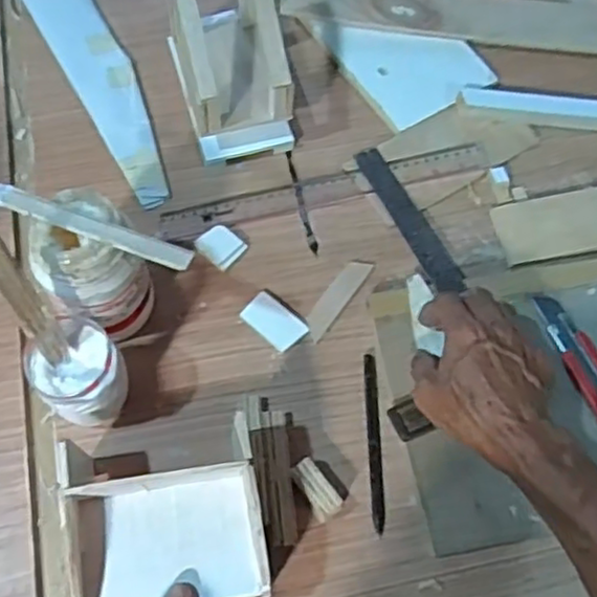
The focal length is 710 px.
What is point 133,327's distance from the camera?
0.590 meters

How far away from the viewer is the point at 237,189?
653mm

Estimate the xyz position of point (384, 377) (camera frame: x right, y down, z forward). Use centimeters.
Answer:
(6.9, 6.4, 58.4)

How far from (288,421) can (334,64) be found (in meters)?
0.363

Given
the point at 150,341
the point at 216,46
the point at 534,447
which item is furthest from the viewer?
the point at 216,46

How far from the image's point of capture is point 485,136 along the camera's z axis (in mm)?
673

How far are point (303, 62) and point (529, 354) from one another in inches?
15.03

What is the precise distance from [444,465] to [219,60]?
0.399m

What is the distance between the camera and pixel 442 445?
0.541 m

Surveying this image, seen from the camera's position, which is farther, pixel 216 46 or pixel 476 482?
pixel 216 46

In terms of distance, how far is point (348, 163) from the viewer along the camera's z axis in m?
0.660

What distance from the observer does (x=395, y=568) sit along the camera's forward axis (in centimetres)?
53.6

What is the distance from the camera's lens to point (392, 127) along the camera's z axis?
0.679 meters

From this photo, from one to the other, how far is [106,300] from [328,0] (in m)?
0.395

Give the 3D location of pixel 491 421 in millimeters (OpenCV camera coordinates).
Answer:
(122, 78, 462)

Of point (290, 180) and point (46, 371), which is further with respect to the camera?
point (290, 180)

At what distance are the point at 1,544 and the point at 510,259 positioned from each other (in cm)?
47.4

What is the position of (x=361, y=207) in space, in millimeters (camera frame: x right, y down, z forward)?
(57, -82, 643)

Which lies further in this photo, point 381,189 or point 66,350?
point 381,189

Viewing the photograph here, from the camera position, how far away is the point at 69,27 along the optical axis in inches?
27.82

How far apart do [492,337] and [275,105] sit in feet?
0.881

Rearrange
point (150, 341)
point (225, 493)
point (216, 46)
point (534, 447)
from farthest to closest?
point (216, 46) → point (150, 341) → point (225, 493) → point (534, 447)

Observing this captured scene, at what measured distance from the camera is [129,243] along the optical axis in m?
0.472
